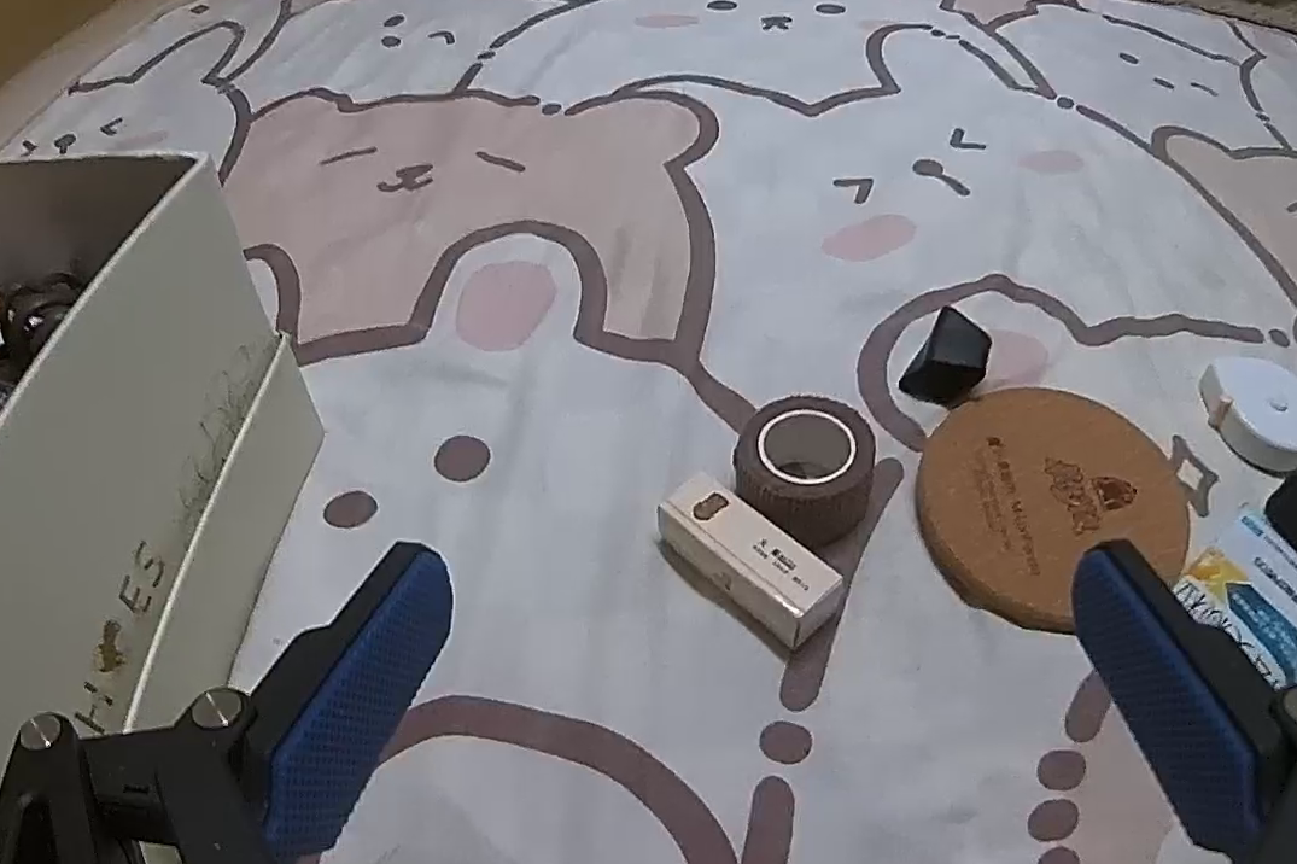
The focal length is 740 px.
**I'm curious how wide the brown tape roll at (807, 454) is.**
4.5 centimeters

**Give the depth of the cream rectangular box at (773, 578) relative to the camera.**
19.3 centimeters

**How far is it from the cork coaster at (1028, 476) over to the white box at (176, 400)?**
25.8 centimeters

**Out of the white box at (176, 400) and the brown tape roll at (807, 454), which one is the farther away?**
the brown tape roll

